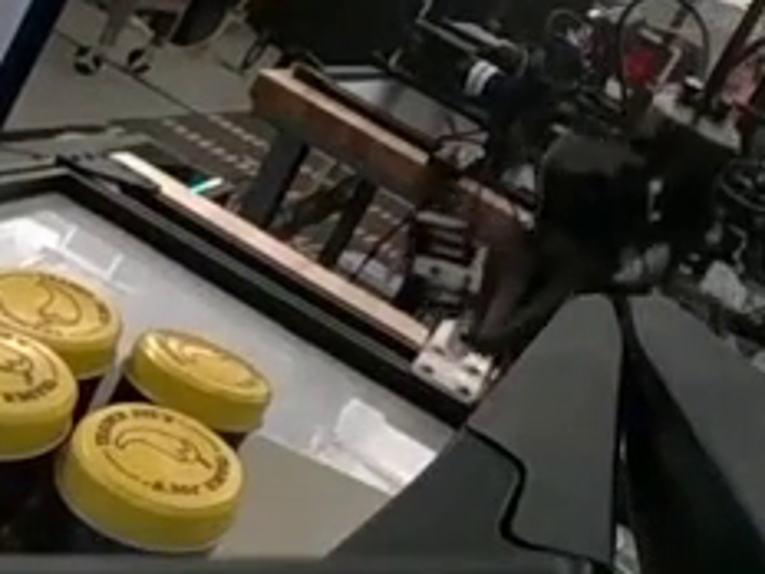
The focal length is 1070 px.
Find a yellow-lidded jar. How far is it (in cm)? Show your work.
Position in the image: (186, 374)
Edges: (130, 358), (266, 409)
Span in the image = √((266 - 130)² + (409 - 358)²) = 145 px
True span ≈ 4.6 cm
Depth = focal length · true span / span in the image = 1070 · 4.6 / 145 = 33.9 cm
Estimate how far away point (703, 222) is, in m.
0.616
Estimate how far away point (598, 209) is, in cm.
57.7
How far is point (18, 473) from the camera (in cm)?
27.3
